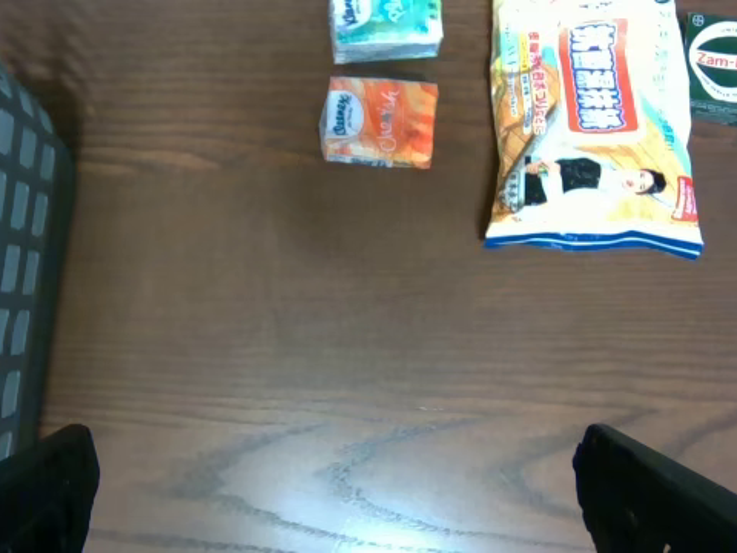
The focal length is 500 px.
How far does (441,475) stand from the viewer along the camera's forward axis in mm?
328

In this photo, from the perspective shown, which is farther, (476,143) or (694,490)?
(476,143)

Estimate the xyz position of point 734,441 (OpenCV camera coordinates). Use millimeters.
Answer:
(234, 106, 336)

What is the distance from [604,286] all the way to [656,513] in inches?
11.71

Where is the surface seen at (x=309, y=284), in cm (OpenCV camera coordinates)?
(-4.1, 0.6, 34.0)

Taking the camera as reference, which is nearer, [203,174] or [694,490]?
[694,490]

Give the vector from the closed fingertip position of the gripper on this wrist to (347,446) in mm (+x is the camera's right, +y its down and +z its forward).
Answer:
(-6, 78, 233)

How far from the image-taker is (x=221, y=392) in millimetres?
330

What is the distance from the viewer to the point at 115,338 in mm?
331

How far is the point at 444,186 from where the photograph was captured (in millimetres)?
350

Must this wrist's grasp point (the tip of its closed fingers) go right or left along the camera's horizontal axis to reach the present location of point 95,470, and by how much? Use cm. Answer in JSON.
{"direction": "left", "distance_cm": 4.6}

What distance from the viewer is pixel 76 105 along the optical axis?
34.9cm

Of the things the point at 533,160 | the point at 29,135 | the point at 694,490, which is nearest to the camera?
the point at 694,490

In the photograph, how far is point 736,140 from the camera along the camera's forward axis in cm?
35.9

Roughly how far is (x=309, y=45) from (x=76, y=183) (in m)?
0.196

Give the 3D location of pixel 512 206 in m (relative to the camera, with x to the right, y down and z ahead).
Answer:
(0.089, -0.044, 0.318)

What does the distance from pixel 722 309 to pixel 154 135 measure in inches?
16.04

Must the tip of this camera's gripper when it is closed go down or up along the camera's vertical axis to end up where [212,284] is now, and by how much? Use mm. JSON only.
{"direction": "up", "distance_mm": 28}

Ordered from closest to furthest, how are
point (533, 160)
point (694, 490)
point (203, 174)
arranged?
point (694, 490), point (533, 160), point (203, 174)

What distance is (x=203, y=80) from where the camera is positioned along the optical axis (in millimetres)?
354

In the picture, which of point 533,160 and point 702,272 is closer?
point 533,160

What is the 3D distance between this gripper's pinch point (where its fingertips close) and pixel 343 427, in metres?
0.244

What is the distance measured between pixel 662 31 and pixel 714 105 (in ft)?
0.197

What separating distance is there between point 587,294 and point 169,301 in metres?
0.283

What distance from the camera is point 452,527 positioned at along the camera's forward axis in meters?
0.324

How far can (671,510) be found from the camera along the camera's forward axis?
2.76 inches

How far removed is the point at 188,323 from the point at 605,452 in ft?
0.974
